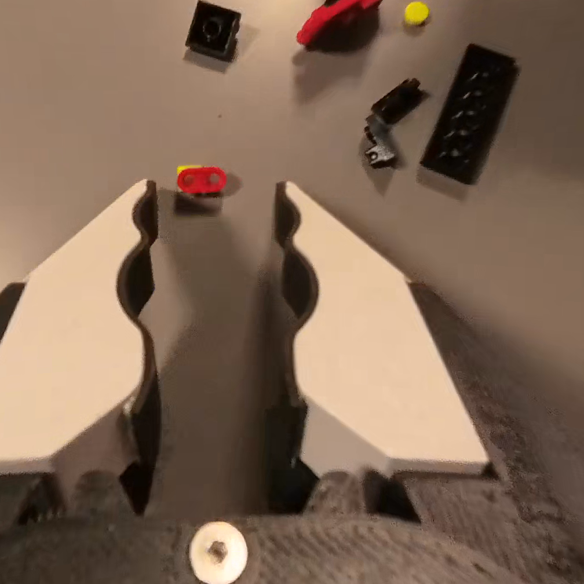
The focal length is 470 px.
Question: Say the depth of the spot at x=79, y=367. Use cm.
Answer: 7.3

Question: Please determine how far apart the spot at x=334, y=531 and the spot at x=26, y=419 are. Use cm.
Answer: 4.4

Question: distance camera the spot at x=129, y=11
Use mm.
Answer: 155

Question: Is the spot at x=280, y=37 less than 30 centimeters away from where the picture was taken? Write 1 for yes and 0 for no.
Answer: 1

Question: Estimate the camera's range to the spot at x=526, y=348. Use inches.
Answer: 6.2

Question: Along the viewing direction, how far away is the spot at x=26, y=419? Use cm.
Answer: 6.5

